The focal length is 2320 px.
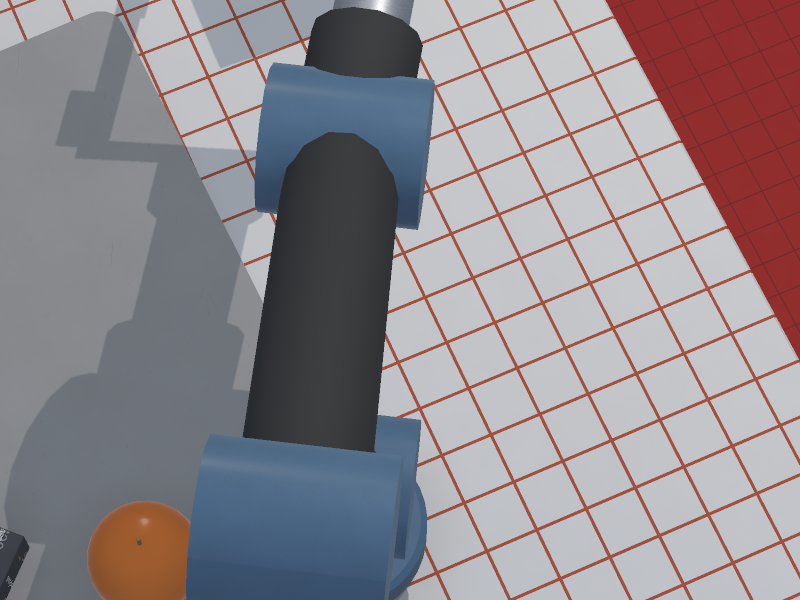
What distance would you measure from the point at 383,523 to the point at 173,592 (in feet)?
1.283

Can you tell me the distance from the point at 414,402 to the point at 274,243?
0.312m

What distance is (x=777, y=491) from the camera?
4.816 ft

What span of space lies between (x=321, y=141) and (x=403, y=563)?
0.305m

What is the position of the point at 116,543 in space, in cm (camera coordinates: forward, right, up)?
(138.6, -16.9, -14.5)

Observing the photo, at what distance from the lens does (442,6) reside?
1.596 m

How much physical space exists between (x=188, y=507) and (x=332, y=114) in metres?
0.332

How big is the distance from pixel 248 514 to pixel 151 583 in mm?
368

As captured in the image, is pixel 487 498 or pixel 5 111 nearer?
pixel 487 498

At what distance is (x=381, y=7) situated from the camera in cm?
129.0

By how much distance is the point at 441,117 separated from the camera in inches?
61.59

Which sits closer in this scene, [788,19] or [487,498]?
[487,498]

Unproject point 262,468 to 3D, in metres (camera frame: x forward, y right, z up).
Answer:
(1.043, -0.062, -0.076)

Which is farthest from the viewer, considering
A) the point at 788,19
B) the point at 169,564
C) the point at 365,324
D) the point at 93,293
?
the point at 788,19

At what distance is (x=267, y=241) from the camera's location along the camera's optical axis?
153.0cm

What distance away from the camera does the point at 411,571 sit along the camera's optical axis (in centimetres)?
141.5

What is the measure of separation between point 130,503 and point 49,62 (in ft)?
1.106

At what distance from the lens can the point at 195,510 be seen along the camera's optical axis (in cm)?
103.2

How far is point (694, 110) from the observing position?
2594 mm

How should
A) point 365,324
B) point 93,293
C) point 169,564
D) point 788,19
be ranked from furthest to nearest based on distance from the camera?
1. point 788,19
2. point 93,293
3. point 169,564
4. point 365,324

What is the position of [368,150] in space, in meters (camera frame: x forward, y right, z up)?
(1.232, -0.017, 0.079)

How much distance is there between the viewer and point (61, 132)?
1557mm

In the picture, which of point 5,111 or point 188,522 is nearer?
point 188,522
